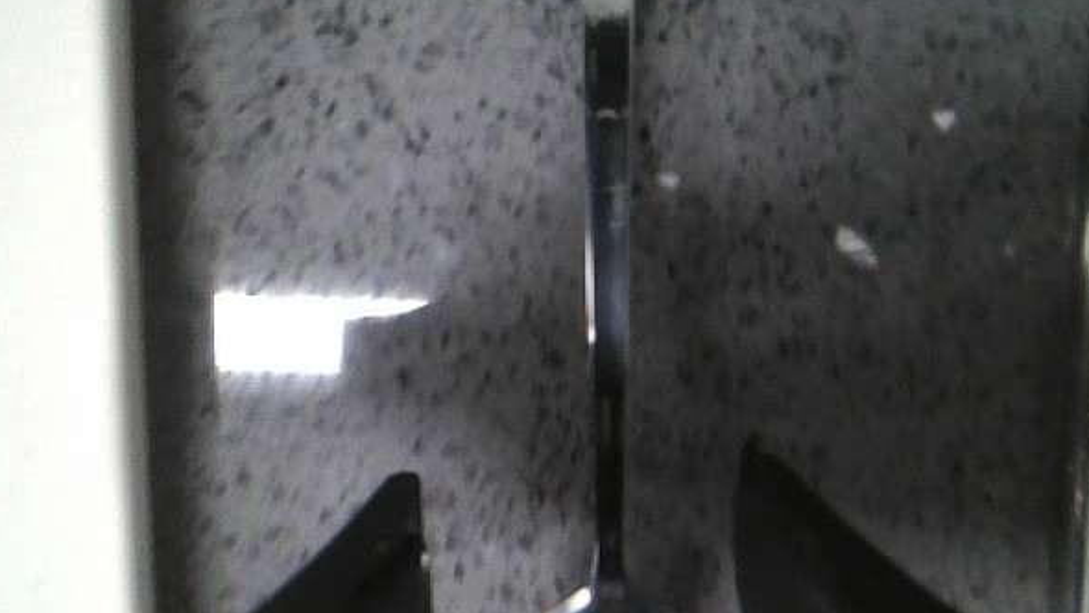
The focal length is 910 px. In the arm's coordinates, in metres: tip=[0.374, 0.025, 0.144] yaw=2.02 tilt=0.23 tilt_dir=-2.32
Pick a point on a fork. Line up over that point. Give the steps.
Fork: pixel (608, 418)
Going straight down, the gripper lands at: (601, 454)
Gap right in the image ≈ 0.001 m
Gap up in the image ≈ 0.006 m
Image right, in the arm's axes = (cos(yaw), sin(yaw)) = (cos(2.02), sin(2.02)) = (-0.434, 0.901)
Image up, in the arm's axes = (-sin(yaw), cos(yaw)) = (-0.901, -0.434)
Move = gap right * image right + gap up * image up = 0.001 * (-0.434, 0.901) + 0.006 * (-0.901, -0.434) = (-0.006, -0.002) m
Target = tip + move = (0.374, 0.025) + (-0.006, -0.002) = (0.368, 0.023) m
Length of the move = sqrt((-0.006)^2 + (-0.002)^2) = 0.006 m
Lined up to begin with (within 0.02 m)? 0.006 < 0.02, so yes
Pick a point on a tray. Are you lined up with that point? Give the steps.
Tray: pixel (45, 231)
Going straight down, the gripper lands at: (601, 454)
Gap right in the image ≈ -0.089 m
Gap up in the image ≈ 0.037 m
Image right, in the arm's axes = (cos(yaw), sin(yaw)) = (cos(2.02), sin(2.02)) = (-0.434, 0.901)
Image up, in the arm's axes = (-sin(yaw), cos(yaw)) = (-0.901, -0.434)
Move = gap right * image right + gap up * image up = -0.089 * (-0.434, 0.901) + 0.037 * (-0.901, -0.434) = (0.005, -0.096) m
Target = tip + move = (0.374, 0.025) + (0.005, -0.096) = (0.379, -0.071) m
Length of the move = sqrt(0.005^2 + (-0.096)^2) = 0.096 m
Lined up (within 0.02 m)? 0.096 >= 0.02, so no
